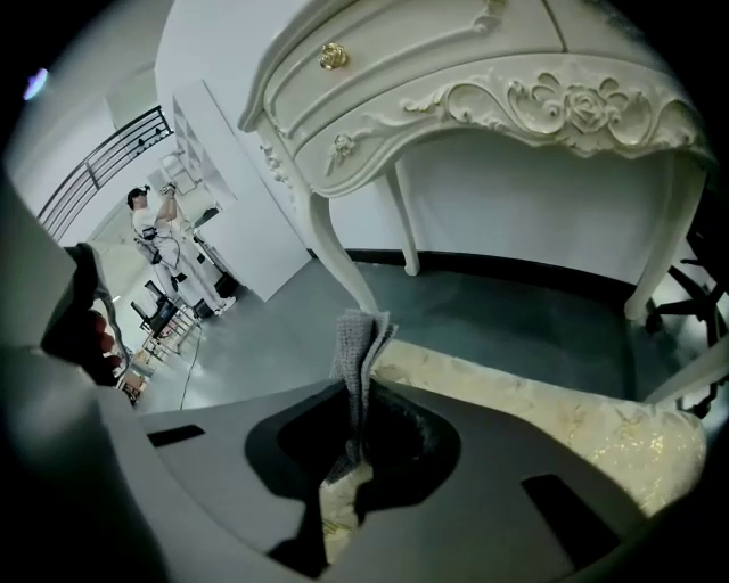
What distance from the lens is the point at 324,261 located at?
45.1cm

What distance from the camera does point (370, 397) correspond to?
9.3 cm

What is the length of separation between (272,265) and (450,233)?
1303 millimetres

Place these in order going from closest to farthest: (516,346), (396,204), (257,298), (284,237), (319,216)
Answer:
(319,216) < (516,346) < (396,204) < (284,237) < (257,298)

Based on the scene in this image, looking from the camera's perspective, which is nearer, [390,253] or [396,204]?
[396,204]

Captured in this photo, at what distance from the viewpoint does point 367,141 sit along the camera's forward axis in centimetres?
16.5

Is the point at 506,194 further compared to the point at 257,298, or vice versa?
the point at 257,298

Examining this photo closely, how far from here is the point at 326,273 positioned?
124.9cm

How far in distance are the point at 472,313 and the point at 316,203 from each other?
0.628 metres

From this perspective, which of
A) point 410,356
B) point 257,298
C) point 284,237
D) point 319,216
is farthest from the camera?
point 257,298

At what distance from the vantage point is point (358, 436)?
95mm

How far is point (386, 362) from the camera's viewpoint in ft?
0.430

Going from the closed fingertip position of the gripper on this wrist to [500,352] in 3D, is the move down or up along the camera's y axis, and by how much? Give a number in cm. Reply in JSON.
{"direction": "down", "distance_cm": 13.0}

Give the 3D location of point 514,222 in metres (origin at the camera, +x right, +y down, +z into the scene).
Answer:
(0.508, -0.243, 0.435)

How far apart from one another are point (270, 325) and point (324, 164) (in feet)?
3.777

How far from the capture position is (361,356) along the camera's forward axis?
100 mm

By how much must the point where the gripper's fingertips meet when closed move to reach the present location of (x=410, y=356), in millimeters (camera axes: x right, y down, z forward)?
(45, -5, 21)

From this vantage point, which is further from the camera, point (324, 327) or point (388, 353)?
point (324, 327)

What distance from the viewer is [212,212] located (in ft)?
5.650

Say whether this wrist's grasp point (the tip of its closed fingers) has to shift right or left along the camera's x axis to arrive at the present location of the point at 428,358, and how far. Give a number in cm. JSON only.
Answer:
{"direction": "right", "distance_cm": 5.8}

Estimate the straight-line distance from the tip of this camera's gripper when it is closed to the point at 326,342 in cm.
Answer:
76.5

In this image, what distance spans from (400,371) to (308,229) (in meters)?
0.370

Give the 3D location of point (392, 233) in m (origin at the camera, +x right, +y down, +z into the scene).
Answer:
(0.154, -0.307, 0.819)

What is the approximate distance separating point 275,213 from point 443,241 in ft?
4.143

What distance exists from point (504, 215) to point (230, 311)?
2.295m

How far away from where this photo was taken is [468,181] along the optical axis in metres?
0.446

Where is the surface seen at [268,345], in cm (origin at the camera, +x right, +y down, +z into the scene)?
(-59.1, 31.7, 99.4)
